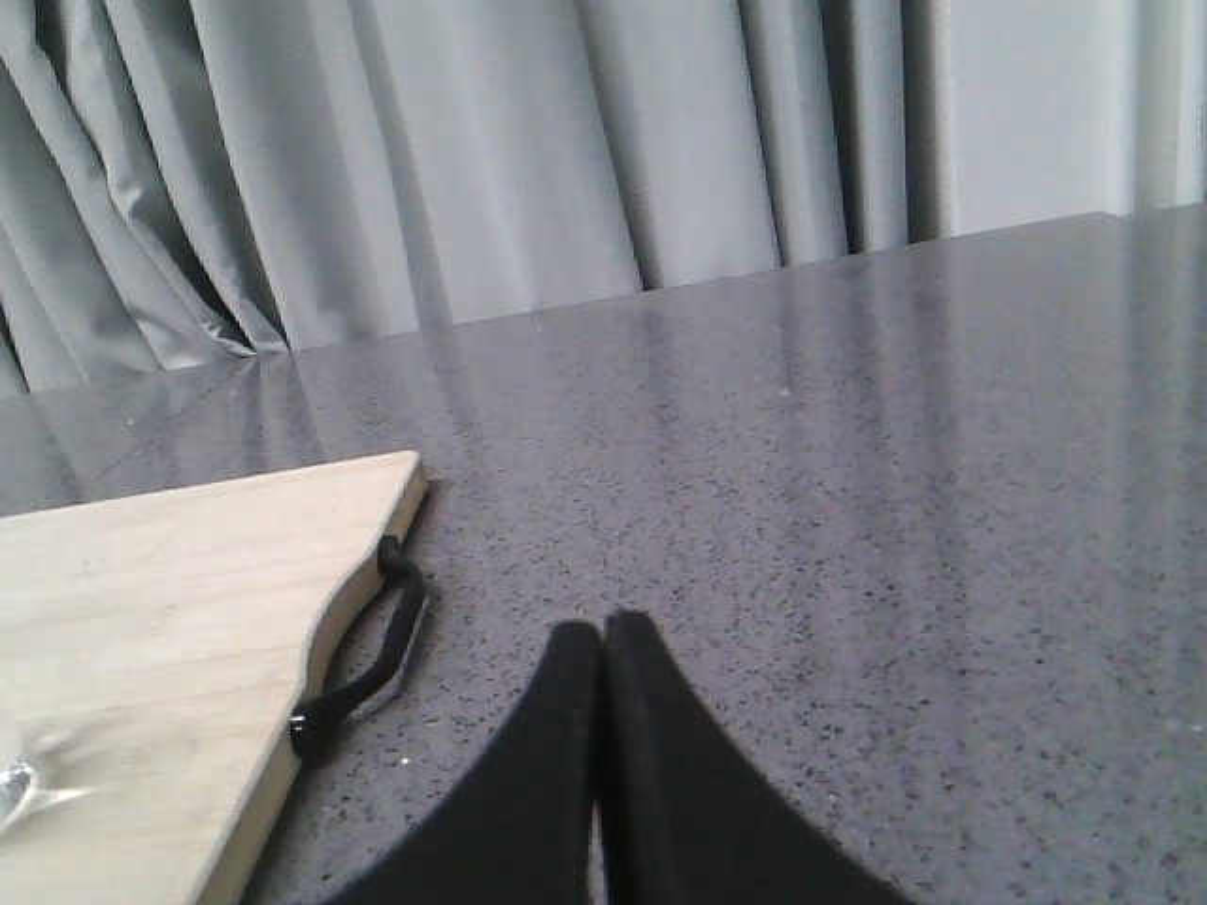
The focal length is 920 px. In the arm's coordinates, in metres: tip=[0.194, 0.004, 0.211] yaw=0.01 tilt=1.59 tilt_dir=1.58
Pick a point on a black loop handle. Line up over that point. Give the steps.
Black loop handle: pixel (315, 717)
Where the gripper would land: below the picture
Error right in the picture ≈ -0.103 m
Error up in the picture ≈ 0.123 m
Picture right, in the arm's axes = (cos(yaw), sin(yaw)) = (cos(0.01), sin(0.01)) = (1.000, 0.010)
Picture up, in the arm's axes = (-sin(yaw), cos(yaw)) = (-0.010, 1.000)
Move = error right × picture right + error up × picture up = -0.103 × (1.000, 0.010) + 0.123 × (-0.010, 1.000) = (-0.104, 0.122) m
New position = tip + move = (0.194, 0.004) + (-0.104, 0.122) = (0.090, 0.126) m
Length of the move = √((-0.104)² + 0.122²) = 0.160 m
Lined up before the move (within 0.02 m)? 0.160 ≥ 0.02, so no
